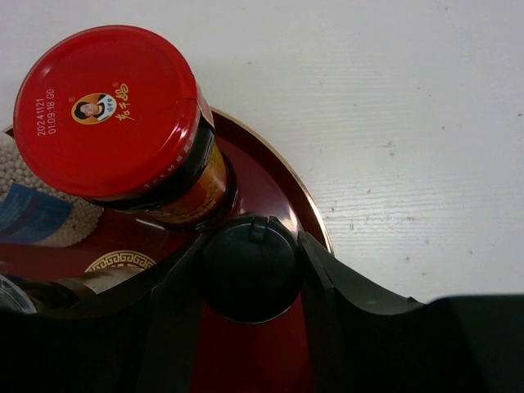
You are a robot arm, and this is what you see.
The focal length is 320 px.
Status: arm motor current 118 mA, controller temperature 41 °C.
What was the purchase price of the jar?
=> The photo cannot show that.
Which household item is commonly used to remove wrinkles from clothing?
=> An iron
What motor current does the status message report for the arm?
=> 118 mA
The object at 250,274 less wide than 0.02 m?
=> No.
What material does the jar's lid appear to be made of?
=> Painted metal
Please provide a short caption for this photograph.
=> Gripper over a tray of containers
